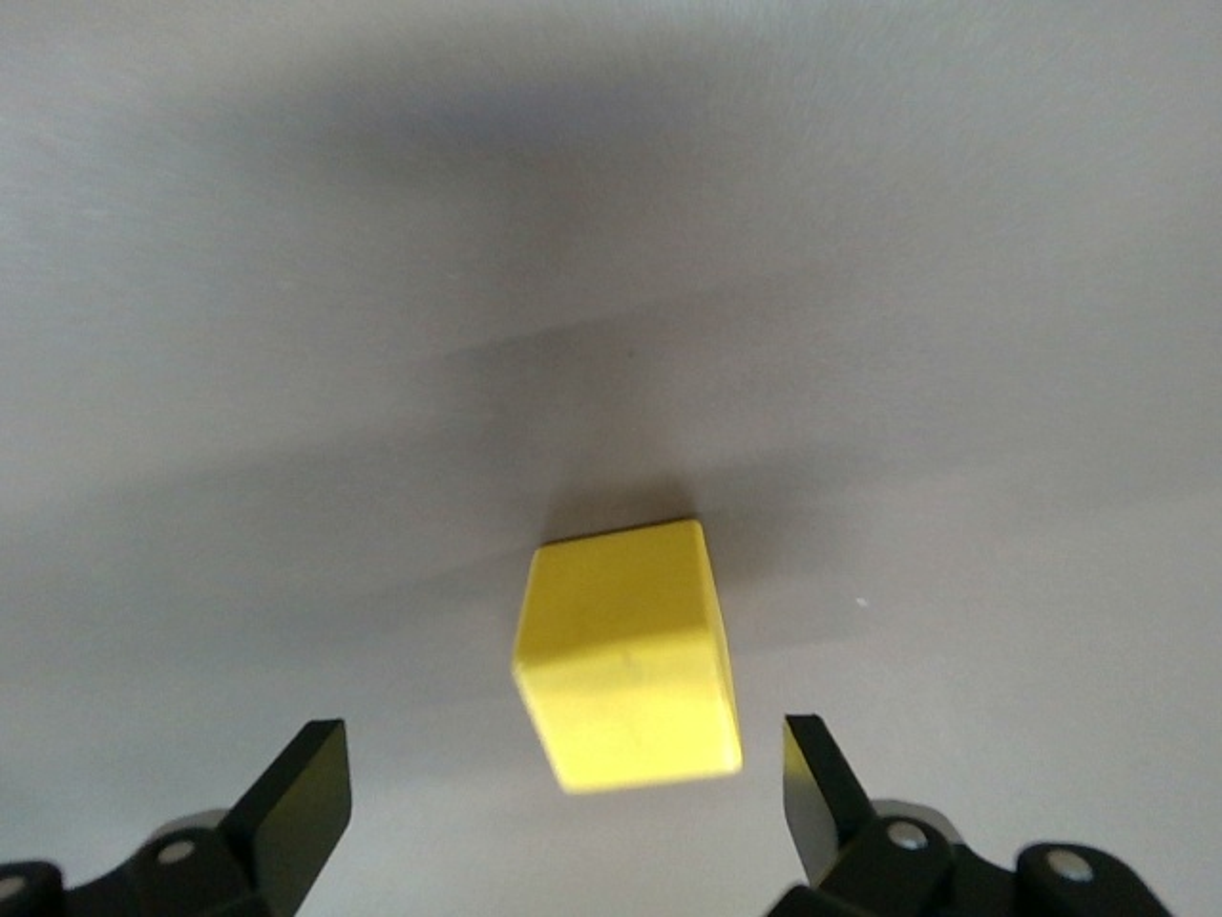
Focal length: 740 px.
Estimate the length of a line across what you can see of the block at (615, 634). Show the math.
Real size ≈ 6.8 cm
Edges: (598, 536), (643, 786)
Size in pixels = √((643 − 598)² + (786 − 536)²) = 254 px
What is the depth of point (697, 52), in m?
0.156
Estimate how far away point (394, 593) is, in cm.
23.0
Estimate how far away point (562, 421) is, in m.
0.200
